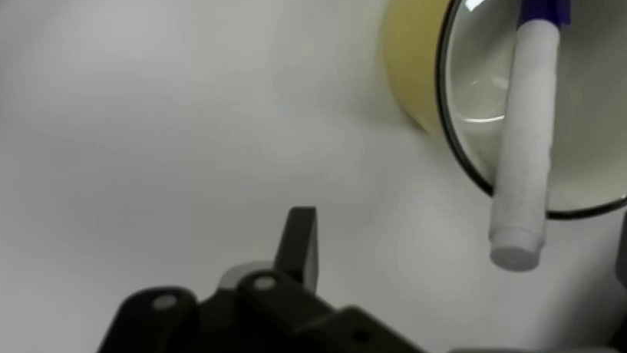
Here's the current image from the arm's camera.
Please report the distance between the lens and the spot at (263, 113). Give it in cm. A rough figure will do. 24 centimeters.
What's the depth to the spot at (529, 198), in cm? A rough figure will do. 15 centimeters.
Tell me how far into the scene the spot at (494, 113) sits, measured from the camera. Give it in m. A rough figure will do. 0.23 meters.
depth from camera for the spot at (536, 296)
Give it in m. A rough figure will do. 0.28 meters.
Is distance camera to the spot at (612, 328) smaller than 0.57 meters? Yes.
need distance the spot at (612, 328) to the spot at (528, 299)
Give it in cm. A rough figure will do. 6 centimeters.
